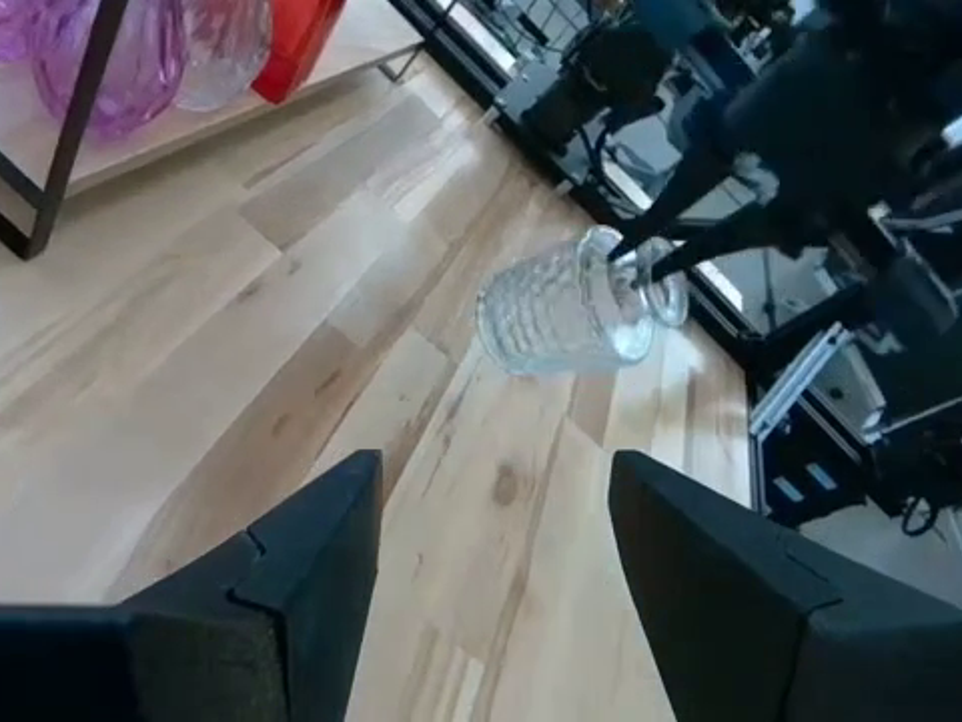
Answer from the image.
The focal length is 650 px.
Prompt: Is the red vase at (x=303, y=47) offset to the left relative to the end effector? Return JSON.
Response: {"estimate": true}

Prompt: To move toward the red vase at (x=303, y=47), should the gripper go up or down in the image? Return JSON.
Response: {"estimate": "up"}

